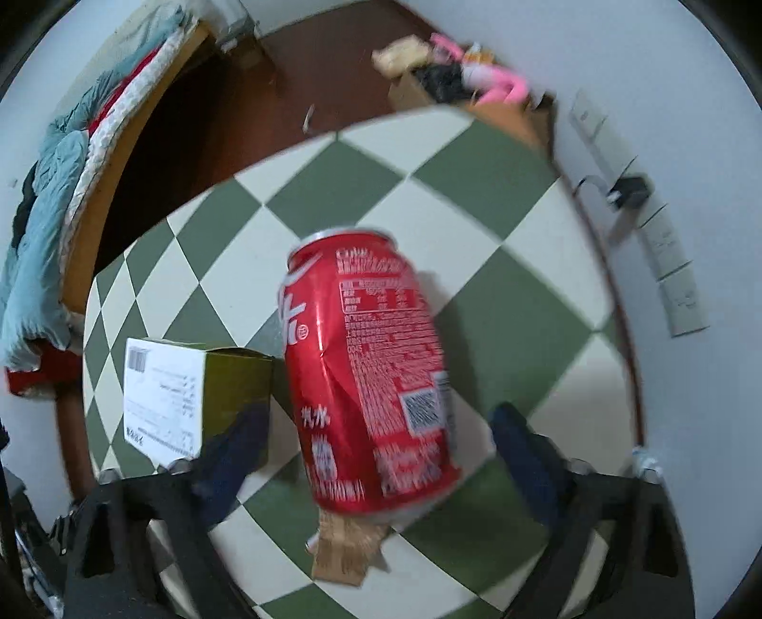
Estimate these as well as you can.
Where, right or left, would the green-and-white box located at (191, 395) be in a left-right mirrored copy of the picture?
Answer:
Right.
Pushed sideways the short way to the frame's border, which border does the green-and-white box located at (191, 395) hit, left or right?
Answer:
Left.
